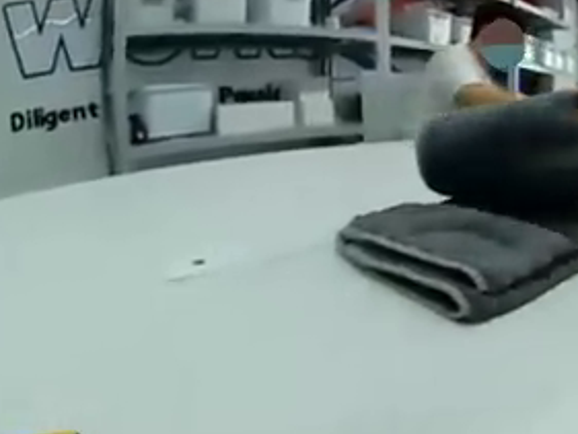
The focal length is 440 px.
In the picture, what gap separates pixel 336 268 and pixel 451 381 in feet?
0.512

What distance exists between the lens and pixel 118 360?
0.720ft

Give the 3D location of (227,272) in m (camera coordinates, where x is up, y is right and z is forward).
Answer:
(-0.042, -0.048, 0.333)

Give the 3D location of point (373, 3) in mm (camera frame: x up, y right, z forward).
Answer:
(1626, 595, 2972)

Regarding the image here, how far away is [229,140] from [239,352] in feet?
6.713

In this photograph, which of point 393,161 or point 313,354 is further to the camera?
point 393,161

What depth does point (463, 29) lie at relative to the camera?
2.848 metres

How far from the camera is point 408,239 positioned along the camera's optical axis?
305 millimetres

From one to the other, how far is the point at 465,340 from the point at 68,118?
8.204 feet

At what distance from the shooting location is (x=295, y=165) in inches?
33.16

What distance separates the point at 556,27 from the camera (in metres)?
3.809

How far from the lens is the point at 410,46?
2617mm

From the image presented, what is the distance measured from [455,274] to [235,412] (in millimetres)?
161

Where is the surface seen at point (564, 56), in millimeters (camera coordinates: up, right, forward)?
(1760, 2825, 3694)

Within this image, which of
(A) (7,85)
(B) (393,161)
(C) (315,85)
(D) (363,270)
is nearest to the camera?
(D) (363,270)

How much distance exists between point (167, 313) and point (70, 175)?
2368 mm

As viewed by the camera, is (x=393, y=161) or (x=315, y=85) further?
(x=315, y=85)

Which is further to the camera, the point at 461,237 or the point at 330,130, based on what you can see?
the point at 330,130

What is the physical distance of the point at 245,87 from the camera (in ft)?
9.029

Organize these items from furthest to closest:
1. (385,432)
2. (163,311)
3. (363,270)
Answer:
(363,270)
(163,311)
(385,432)

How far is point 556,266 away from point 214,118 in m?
2.165

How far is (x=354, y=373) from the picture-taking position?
7.93 inches

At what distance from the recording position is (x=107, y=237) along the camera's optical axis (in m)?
0.444
